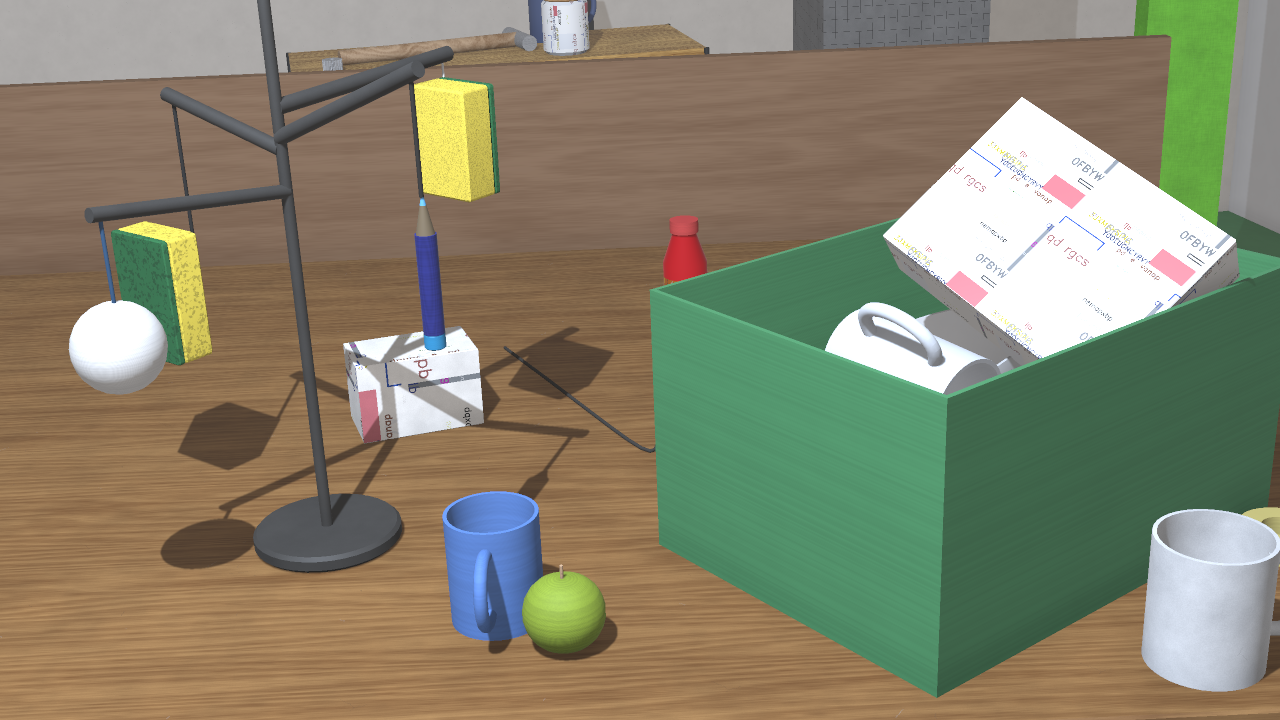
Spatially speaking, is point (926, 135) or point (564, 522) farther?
point (926, 135)

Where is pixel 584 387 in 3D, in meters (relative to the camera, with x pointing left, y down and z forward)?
(0.057, 0.028, 1.615)

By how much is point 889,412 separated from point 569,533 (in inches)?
14.75

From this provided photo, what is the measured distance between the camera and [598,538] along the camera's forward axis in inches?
51.28

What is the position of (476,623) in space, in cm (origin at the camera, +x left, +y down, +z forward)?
(12.0, 19.4, 115.5)

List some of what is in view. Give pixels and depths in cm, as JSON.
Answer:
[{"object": "box", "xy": [413, 385], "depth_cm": 149.9}, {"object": "ball", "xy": [118, 347], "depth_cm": 108.5}]

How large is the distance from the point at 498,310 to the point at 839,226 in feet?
1.617

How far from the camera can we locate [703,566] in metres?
1.247

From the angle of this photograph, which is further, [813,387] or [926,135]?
[926,135]

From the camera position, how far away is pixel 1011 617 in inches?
43.21

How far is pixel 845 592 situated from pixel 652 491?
0.303m

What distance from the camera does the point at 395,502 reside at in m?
1.380

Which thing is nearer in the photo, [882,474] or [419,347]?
[882,474]

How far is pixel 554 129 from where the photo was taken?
6.585ft

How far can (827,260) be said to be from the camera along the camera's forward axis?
4.328 ft

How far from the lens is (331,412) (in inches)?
62.13

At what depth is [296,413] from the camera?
62.17 inches

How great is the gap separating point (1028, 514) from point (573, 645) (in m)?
0.330
